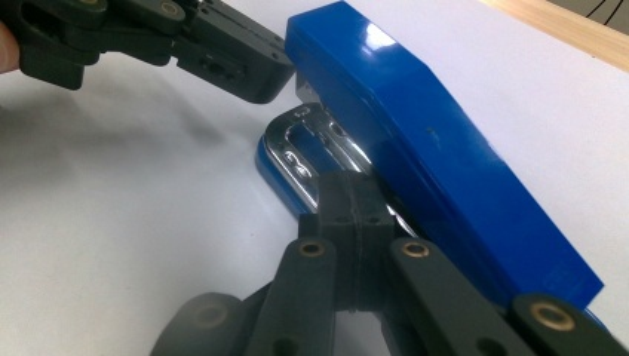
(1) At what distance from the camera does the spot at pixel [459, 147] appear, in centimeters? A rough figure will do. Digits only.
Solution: 8
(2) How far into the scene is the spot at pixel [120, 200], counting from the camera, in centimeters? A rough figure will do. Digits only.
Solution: 12
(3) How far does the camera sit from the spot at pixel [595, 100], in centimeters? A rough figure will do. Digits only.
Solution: 17
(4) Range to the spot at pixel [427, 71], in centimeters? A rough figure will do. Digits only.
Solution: 9
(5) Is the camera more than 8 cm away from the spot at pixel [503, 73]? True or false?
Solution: true
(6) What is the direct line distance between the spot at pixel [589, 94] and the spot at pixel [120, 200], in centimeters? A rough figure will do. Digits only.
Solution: 24
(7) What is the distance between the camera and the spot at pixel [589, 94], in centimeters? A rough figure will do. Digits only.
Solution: 17
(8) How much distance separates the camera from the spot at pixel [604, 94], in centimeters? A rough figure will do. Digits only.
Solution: 17
